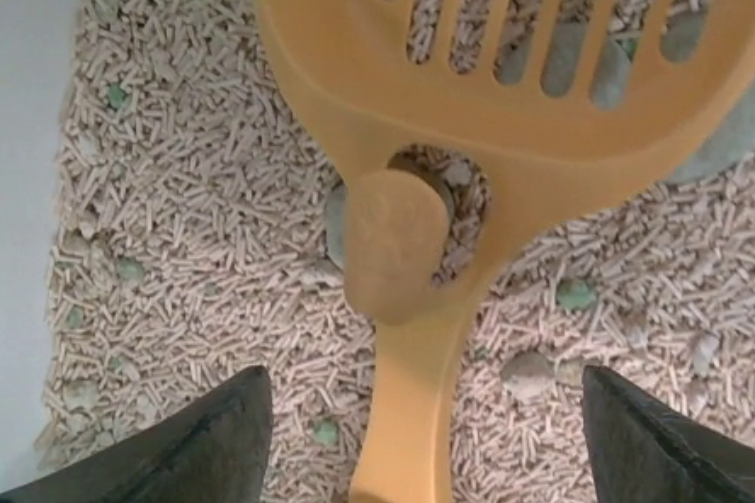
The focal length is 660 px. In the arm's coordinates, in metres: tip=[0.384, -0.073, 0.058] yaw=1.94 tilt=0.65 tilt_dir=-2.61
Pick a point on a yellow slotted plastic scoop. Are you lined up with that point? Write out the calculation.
Yellow slotted plastic scoop: at (473, 133)
Going straight down, the gripper lands at: (425, 386)
Gap right in the picture ≈ 0.011 m
Gap up in the picture ≈ 0.056 m
Picture right, in the arm's axes = (cos(yaw), sin(yaw)) = (cos(1.94), sin(1.94)) = (-0.361, 0.933)
Picture up, in the arm's axes = (-sin(yaw), cos(yaw)) = (-0.933, -0.361)
Move = gap right · picture right + gap up · picture up = 0.011 · (-0.361, 0.933) + 0.056 · (-0.933, -0.361) = (-0.056, -0.010) m
Goal = tip + move = (0.384, -0.073) + (-0.056, -0.010) = (0.328, -0.083) m
Distance to move = √((-0.056)² + (-0.010)²) = 0.057 m
Lined up (within 0.02 m)? 0.057 ≥ 0.02, so no
